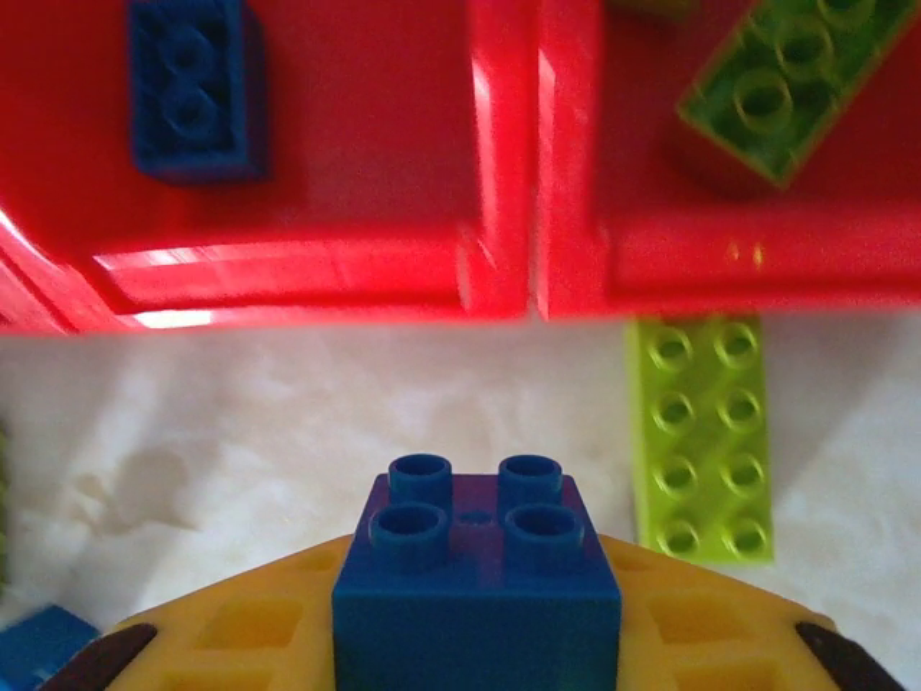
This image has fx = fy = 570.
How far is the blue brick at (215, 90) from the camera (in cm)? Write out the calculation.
Real span ≈ 3.6 cm
Edge pixels: (130, 93), (265, 89)
Span in the image = √((265 − 130)² + (93 − 89)²) = 135 px
Distance from the camera = focal length × real span ÷ span in the image = 570 × 3.6 ÷ 135 = 15.2 cm
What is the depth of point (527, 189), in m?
0.111
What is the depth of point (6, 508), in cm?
18.5
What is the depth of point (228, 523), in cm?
17.7
